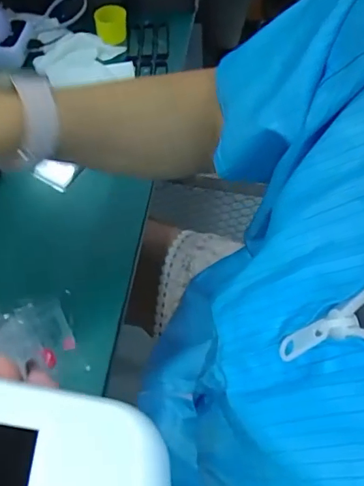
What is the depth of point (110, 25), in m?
0.585
